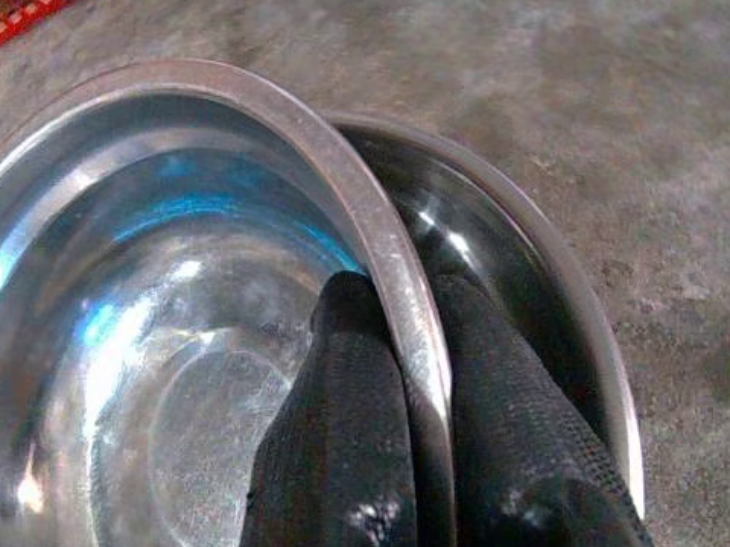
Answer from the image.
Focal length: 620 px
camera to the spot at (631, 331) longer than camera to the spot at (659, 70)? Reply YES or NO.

NO.

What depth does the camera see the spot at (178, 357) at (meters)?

0.148m from the camera.

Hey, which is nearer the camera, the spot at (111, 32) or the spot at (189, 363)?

the spot at (189, 363)

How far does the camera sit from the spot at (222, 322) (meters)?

Looks like 0.144m.

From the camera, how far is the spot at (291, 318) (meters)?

Approximately 0.135m.

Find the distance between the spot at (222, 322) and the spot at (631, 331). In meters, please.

It comes to 0.095m.

